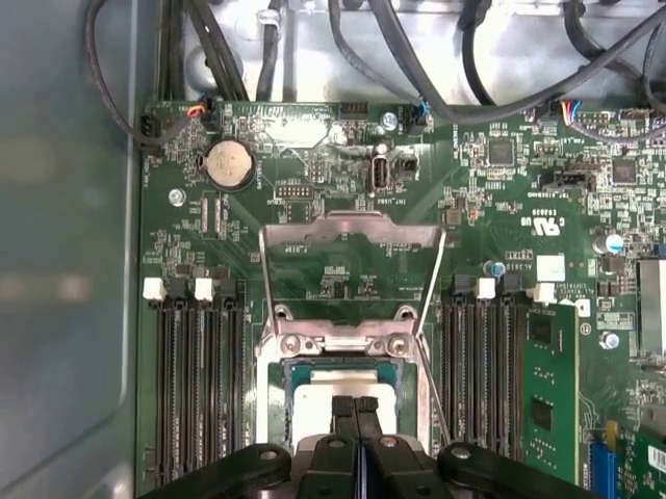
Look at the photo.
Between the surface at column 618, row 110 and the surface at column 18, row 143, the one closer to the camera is the surface at column 18, row 143.
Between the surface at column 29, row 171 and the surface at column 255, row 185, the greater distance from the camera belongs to the surface at column 255, row 185.
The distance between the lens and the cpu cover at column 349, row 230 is 18.3 cm.
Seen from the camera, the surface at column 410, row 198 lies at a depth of 18.6 cm.
